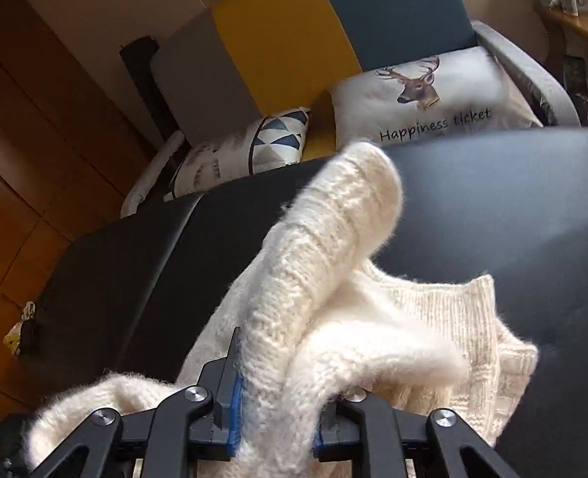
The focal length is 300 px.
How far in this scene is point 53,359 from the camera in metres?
0.521

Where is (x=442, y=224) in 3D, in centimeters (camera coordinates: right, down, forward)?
(15.5, -1.7, 28.9)

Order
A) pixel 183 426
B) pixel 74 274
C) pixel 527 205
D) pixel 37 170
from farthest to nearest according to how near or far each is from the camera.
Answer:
pixel 37 170, pixel 74 274, pixel 527 205, pixel 183 426

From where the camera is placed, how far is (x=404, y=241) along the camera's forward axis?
300mm

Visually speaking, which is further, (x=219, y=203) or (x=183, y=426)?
(x=219, y=203)

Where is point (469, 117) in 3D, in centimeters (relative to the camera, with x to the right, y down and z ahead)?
(37.3, -25.8, 52.6)

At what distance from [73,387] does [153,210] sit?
44.7 cm

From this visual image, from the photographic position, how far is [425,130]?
1.896 ft

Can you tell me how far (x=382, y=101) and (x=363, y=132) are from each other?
9.1cm

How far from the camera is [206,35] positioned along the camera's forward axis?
799mm

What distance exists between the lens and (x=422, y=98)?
1.873 feet

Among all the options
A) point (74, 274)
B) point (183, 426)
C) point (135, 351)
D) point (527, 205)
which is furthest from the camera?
point (74, 274)

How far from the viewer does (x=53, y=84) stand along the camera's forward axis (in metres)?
0.985

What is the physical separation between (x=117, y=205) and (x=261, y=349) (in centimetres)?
153.6

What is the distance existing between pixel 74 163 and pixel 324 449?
154.7 cm

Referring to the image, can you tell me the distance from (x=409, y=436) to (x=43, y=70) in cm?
174.8

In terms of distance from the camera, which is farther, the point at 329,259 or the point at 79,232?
the point at 79,232

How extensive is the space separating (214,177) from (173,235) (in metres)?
0.329

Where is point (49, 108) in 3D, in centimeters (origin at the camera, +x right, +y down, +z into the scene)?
(-113.9, -64.5, 98.5)

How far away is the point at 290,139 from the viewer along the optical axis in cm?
79.3

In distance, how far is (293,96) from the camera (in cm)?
88.4

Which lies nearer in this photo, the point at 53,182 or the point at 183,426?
the point at 183,426

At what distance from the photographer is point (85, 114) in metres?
1.169
